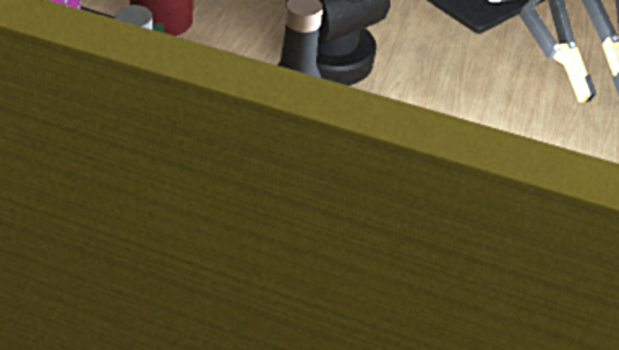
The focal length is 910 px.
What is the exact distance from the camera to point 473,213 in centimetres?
28.6

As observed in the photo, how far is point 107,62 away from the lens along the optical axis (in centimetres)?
29.3

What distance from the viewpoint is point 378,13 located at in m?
1.12

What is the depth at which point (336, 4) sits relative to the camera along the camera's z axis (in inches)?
42.38
